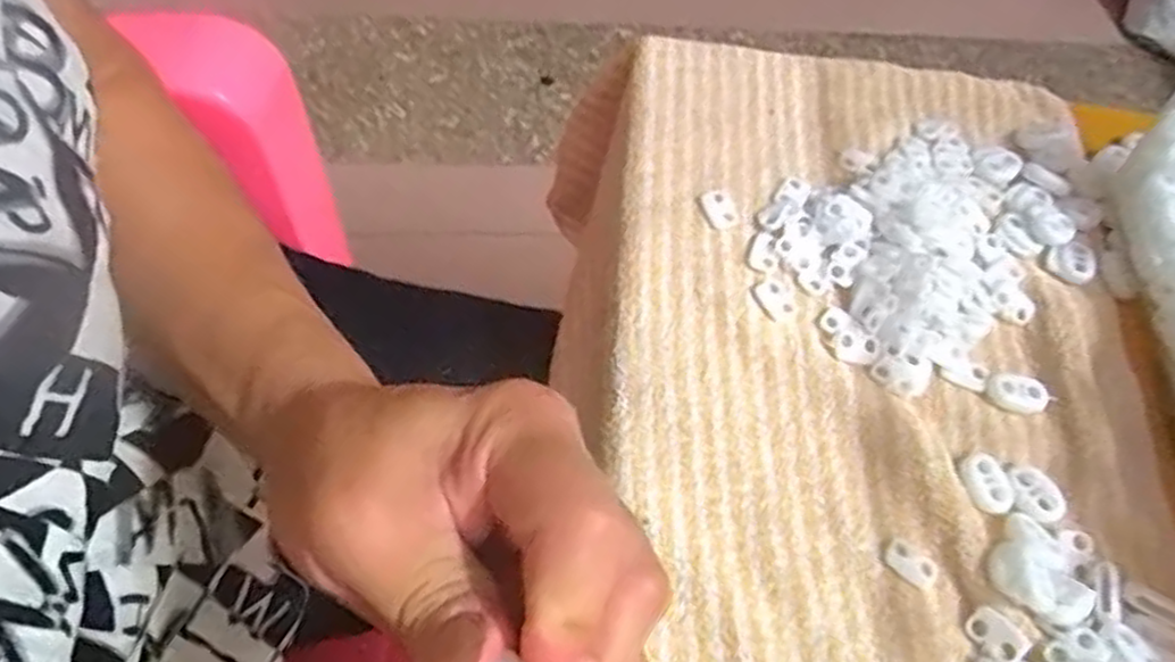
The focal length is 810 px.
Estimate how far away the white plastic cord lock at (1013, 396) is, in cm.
31.9
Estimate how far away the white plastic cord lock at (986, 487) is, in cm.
29.8
